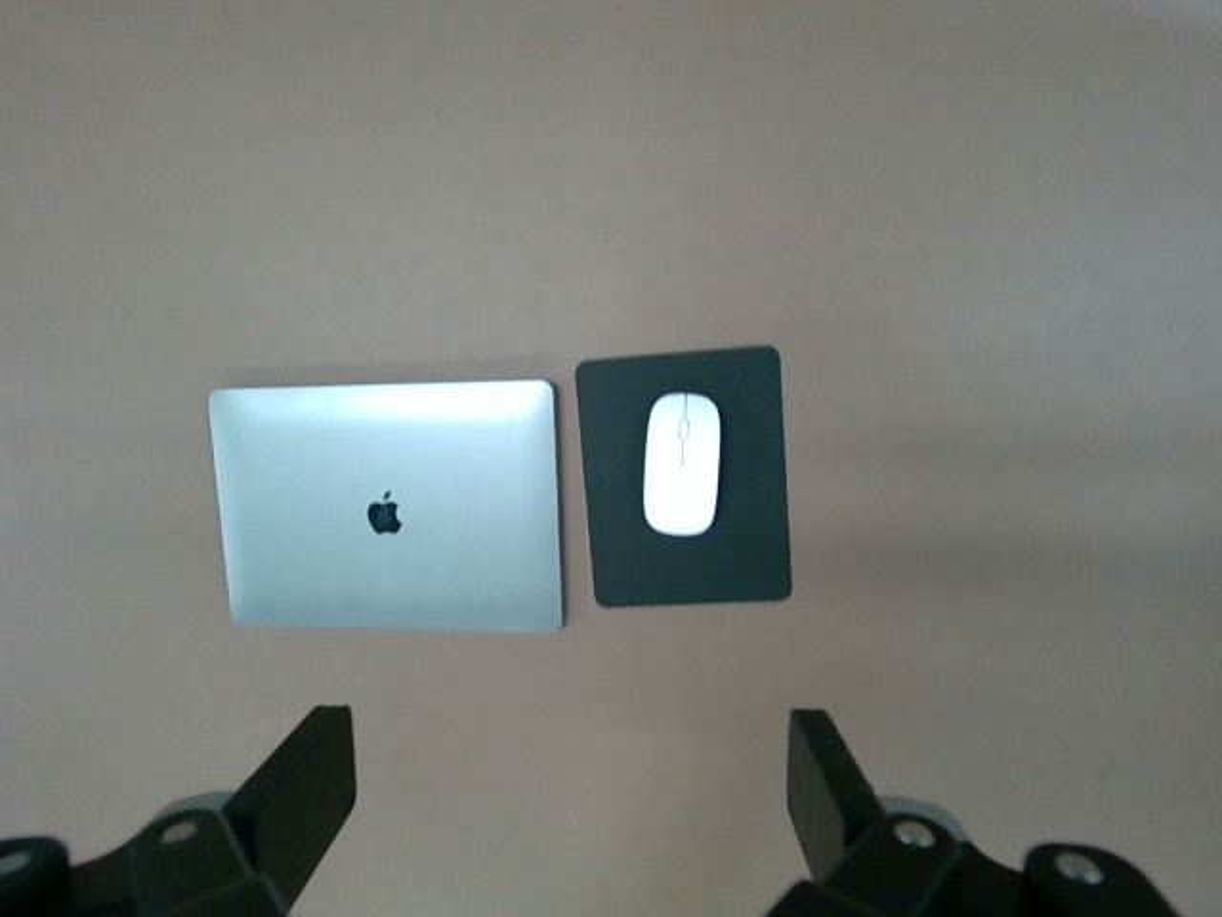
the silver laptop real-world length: 0.303 m.
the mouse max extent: 0.114 m.
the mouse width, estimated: 0.058 m.
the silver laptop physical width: 0.211 m.
